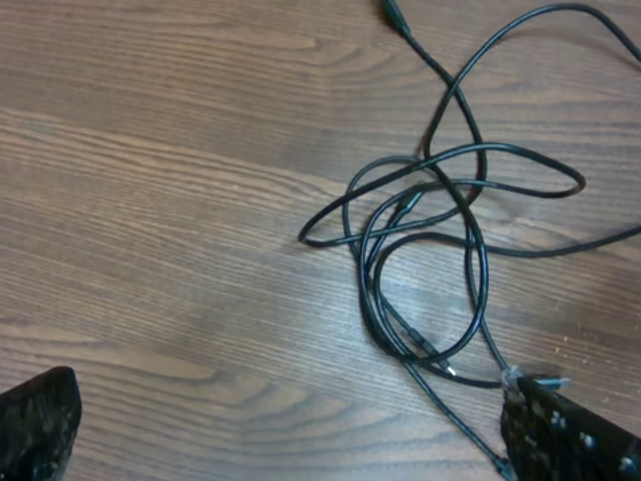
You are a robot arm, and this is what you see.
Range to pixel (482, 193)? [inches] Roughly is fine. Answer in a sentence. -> The depth is 14 inches.
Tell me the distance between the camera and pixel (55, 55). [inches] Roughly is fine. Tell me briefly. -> About 14 inches from the camera.
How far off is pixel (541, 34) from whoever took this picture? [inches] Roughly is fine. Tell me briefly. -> About 15 inches from the camera.
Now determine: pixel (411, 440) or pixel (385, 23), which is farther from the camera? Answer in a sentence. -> The farther one is pixel (385, 23).
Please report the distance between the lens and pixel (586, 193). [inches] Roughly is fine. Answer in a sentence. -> It's about 14 inches away.
